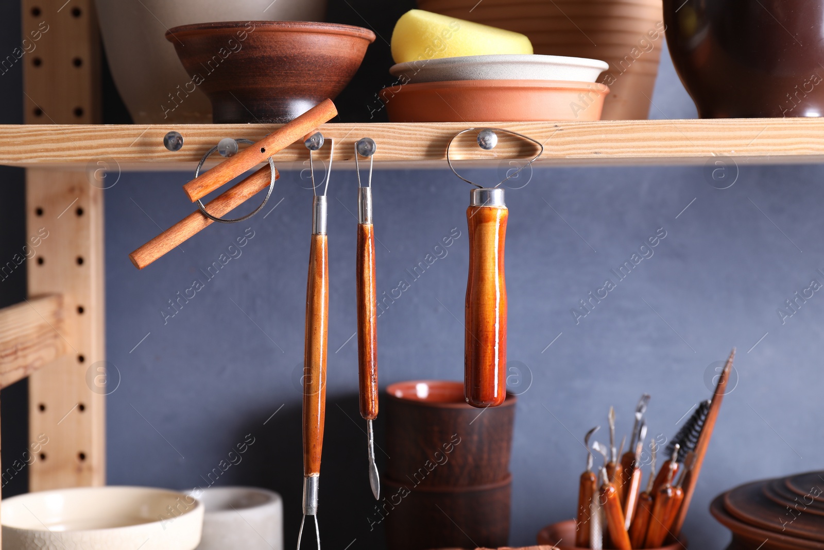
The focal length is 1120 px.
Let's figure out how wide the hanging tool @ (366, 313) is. approximately 0.010 m
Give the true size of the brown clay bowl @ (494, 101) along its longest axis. approximately 0.127 m
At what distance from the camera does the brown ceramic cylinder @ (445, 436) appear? approximately 0.773 m
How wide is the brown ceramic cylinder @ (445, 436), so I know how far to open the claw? approximately 0.088 m
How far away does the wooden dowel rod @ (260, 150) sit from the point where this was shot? approximately 0.623 m
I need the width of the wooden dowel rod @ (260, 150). approximately 0.011 m
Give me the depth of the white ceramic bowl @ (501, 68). approximately 0.648 m
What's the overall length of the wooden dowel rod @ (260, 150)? approximately 0.094 m
